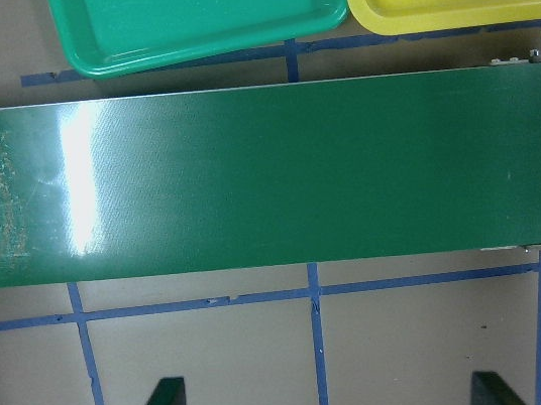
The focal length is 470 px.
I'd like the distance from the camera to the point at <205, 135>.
The range from the camera to the point at <205, 135> is 38.0 centimetres.

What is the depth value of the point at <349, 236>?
The scene depth at the point at <349, 236> is 39.1 centimetres.

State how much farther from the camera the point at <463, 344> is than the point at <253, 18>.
Along the optical axis, the point at <463, 344> is offset behind the point at <253, 18> by 6.5 centimetres.

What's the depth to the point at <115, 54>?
The camera sees the point at <115, 54> at a depth of 43.3 centimetres.

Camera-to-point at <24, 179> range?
Looking through the camera, the point at <24, 179> is about 39.1 centimetres away.

